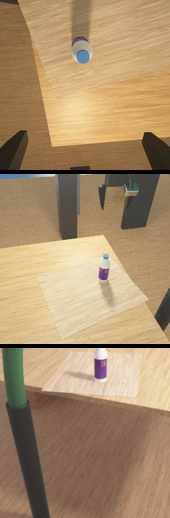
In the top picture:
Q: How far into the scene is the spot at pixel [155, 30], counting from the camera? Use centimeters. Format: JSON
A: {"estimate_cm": 52.4}
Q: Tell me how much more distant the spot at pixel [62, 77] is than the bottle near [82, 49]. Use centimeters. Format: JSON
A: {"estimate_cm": 19.7}
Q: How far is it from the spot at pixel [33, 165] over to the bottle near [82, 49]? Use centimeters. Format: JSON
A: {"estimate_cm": 181.2}
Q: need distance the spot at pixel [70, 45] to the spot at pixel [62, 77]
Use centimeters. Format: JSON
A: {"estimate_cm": 11.4}
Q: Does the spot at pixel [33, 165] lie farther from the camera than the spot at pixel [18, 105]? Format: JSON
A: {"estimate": true}
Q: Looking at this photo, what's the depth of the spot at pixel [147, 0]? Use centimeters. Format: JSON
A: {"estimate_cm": 48.6}
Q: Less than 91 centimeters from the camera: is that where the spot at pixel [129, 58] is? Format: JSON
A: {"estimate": true}
